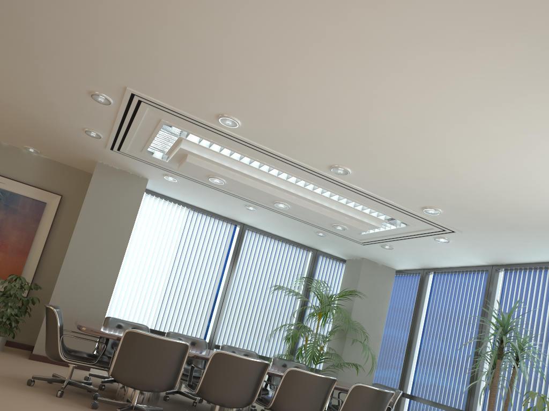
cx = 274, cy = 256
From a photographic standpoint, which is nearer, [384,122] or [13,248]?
[384,122]

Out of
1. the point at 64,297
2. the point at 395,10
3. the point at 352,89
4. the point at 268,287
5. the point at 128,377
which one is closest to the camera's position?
the point at 395,10

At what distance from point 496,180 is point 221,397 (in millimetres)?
3404

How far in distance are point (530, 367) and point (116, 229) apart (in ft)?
20.5

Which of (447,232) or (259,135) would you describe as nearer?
(259,135)

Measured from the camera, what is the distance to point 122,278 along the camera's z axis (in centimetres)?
794

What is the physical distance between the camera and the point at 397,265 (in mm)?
8990

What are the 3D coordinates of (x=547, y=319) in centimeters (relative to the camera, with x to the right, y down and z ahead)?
(369, 86, 639)

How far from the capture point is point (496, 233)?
5920 mm

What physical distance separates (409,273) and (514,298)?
2377mm

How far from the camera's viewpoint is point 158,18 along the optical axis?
335 cm

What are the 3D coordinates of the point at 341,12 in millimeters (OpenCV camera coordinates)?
(403, -1463, 2834)

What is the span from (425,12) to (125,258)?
253 inches

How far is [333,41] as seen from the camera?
10.2 ft

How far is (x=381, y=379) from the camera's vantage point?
358 inches

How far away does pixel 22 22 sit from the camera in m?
3.84

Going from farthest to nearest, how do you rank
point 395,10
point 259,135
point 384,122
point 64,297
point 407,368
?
1. point 407,368
2. point 64,297
3. point 259,135
4. point 384,122
5. point 395,10

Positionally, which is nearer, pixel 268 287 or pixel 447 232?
pixel 447 232

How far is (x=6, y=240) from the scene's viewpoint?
7.37 meters

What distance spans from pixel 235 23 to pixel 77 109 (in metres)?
2.95

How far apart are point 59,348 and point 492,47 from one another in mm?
4577

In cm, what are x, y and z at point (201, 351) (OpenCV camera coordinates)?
(-84, 111, 544)

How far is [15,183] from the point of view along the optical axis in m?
7.47
